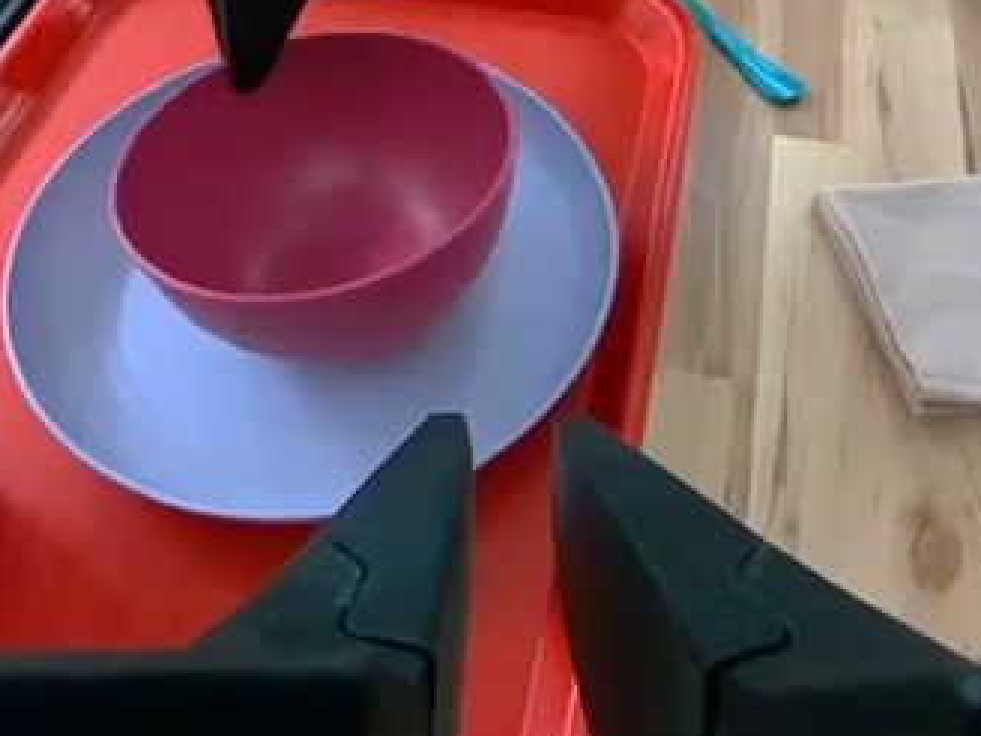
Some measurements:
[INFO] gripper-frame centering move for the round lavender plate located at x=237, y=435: 0.09 meters to the left, 0.12 meters down.
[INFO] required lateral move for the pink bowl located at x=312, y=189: Left.
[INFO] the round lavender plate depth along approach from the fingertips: 0.24 meters.
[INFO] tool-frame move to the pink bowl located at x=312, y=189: 0.06 meters to the left, 0.04 meters down, 0.31 meters forward.
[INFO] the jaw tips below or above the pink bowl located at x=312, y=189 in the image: Below.
